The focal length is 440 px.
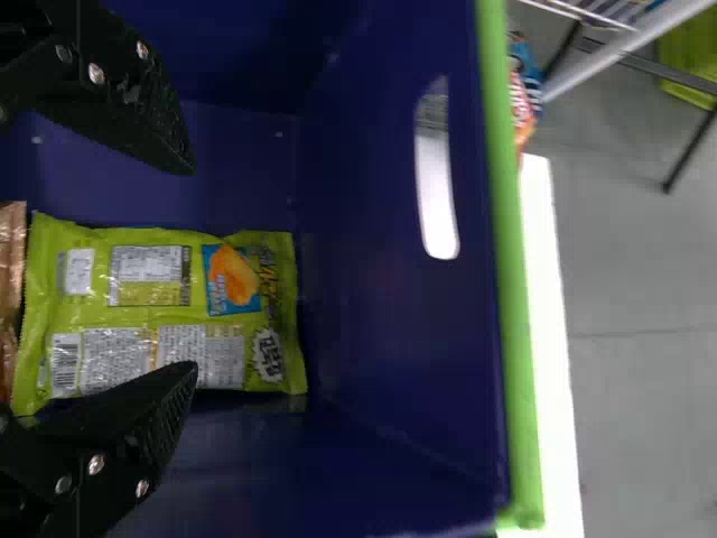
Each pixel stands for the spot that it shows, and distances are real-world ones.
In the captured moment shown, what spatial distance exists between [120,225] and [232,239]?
0.348 ft

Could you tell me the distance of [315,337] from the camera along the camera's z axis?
0.41 m

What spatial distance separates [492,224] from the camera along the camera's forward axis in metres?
0.20

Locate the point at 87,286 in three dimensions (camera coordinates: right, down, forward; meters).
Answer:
(-0.237, 0.017, 0.376)

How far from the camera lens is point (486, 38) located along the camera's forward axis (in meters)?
0.22

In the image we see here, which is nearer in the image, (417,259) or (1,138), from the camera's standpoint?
(417,259)

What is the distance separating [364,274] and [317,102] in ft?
0.67

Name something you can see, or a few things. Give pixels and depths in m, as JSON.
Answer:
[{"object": "brown package", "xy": [10, 279], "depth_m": 0.370}, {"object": "green snack bag", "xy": [167, 308], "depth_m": 0.392}]

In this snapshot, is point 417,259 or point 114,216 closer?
point 417,259

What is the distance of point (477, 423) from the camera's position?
210mm

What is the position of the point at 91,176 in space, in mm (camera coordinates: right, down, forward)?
(-264, -87, 425)

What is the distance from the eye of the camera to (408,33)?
28.1 cm

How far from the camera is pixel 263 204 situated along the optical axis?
471mm

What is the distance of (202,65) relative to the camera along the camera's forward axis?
15.95 inches

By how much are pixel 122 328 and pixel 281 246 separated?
16.5 centimetres

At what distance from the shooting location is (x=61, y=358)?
36.1 cm

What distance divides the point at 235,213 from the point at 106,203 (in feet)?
0.40
